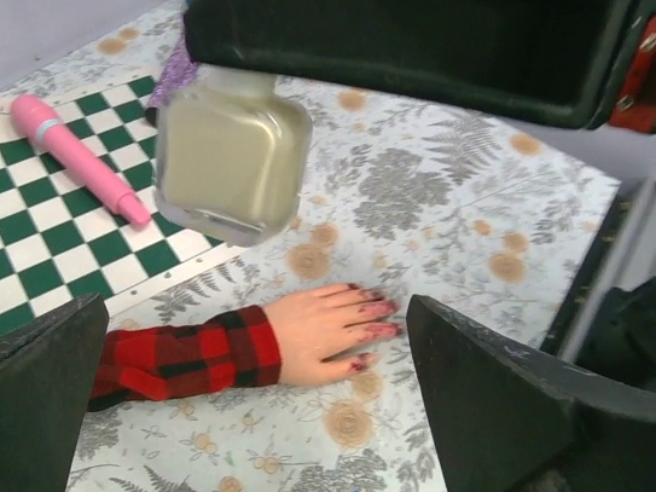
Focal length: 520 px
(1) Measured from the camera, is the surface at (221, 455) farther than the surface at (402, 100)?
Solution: No.
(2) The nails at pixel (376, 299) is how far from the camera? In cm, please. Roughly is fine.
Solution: Roughly 53 centimeters.
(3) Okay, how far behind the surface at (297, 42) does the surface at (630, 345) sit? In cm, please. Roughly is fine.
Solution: Roughly 37 centimeters.
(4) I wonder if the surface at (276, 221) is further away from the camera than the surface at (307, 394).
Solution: No.
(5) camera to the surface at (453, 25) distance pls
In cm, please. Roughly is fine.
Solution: Roughly 11 centimeters.
